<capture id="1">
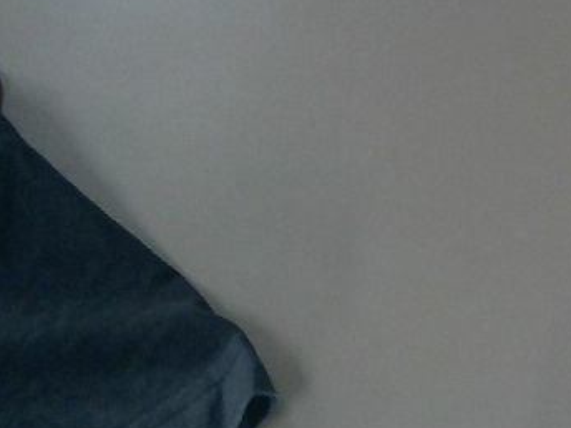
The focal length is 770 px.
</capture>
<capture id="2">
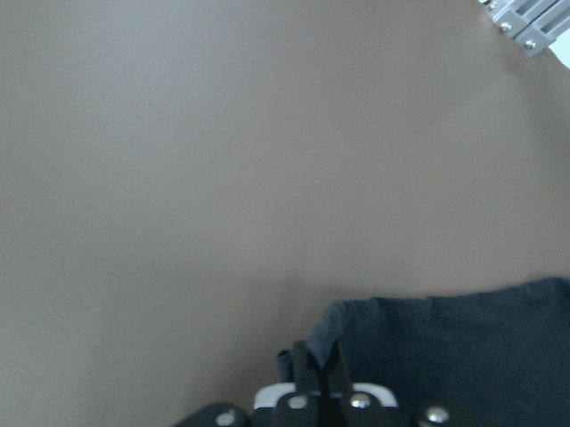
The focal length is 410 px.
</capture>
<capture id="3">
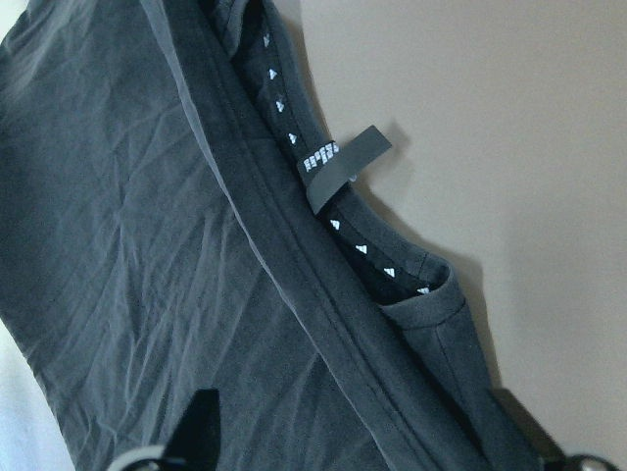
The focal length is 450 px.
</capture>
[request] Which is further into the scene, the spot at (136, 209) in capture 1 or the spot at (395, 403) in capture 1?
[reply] The spot at (136, 209) in capture 1.
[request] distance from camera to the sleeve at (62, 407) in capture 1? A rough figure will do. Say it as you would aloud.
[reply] Twenty-seven centimetres.
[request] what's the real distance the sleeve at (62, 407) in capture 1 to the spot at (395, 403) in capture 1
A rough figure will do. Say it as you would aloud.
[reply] Eleven centimetres.
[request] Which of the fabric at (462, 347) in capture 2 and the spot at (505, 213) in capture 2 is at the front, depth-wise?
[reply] The fabric at (462, 347) in capture 2.
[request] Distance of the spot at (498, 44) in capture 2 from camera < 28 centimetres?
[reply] No.
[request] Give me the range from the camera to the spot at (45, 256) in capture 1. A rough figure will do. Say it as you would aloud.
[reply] Twenty-nine centimetres.
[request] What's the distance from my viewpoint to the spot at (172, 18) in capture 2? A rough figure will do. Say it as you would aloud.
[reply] Twenty-five centimetres.
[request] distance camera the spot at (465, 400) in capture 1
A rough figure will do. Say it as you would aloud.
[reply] Twenty-five centimetres.
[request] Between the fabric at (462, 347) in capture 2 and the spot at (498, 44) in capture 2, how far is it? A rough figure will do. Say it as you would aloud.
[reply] Thirty-two centimetres.
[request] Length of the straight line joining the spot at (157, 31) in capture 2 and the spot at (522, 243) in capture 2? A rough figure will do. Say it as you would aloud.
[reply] Twenty-eight centimetres.
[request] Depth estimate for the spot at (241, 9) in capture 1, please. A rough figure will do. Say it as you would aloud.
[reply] Thirty-one centimetres.
